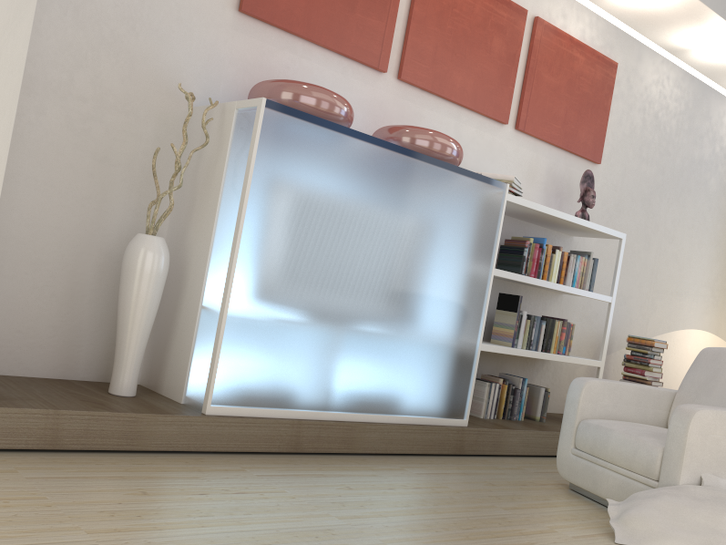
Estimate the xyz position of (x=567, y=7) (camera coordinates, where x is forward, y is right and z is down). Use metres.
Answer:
(5.82, 1.47, -1.91)

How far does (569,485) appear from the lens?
13.4ft

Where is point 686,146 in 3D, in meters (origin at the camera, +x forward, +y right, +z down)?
(7.01, 2.83, -1.10)

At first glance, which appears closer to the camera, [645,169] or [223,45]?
[223,45]

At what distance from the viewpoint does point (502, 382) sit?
5.17 metres

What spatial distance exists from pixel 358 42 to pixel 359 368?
1.89 metres

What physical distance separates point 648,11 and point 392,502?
14.6 ft

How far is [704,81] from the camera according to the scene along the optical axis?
710 cm

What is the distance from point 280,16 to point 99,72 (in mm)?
1032

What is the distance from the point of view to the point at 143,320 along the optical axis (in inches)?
141

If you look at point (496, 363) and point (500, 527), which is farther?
point (496, 363)

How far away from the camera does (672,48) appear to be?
6.60 metres

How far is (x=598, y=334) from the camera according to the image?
6.43 metres

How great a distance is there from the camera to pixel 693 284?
287 inches

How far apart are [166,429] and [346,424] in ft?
3.13

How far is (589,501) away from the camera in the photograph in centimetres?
386

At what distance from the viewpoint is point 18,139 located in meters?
3.56

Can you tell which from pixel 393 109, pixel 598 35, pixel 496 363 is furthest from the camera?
pixel 598 35

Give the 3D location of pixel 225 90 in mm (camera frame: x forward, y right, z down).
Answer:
(4168, -703, -930)

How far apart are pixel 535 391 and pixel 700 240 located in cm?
289

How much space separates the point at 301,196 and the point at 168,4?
3.86ft

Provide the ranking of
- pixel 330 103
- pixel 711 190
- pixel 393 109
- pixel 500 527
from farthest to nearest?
pixel 711 190 → pixel 393 109 → pixel 330 103 → pixel 500 527

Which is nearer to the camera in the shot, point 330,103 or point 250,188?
point 250,188
